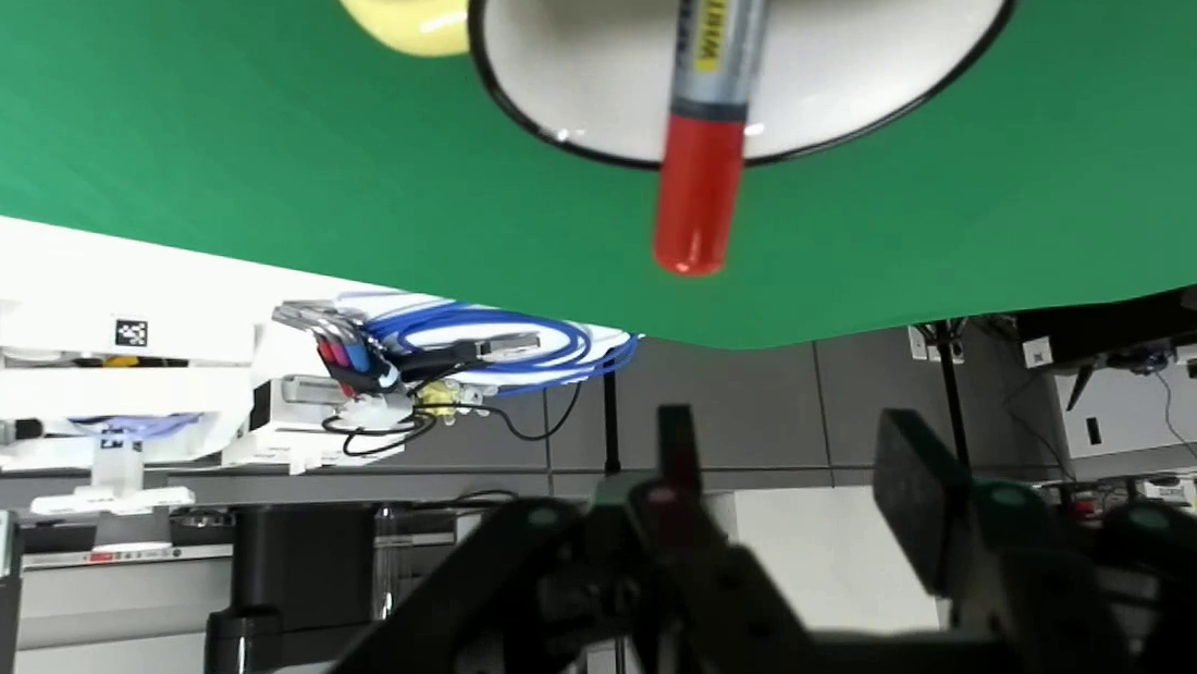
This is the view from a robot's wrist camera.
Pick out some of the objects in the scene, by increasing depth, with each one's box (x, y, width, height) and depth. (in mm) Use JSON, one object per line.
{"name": "blue cable", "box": [365, 302, 273, 93], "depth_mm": 656}
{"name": "white power supply box", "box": [222, 376, 176, 99], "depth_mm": 829}

